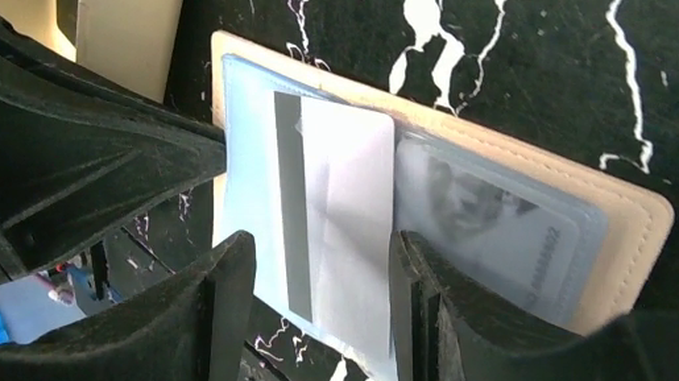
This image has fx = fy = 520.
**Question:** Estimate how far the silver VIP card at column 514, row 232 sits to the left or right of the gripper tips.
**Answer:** right 1.9 in

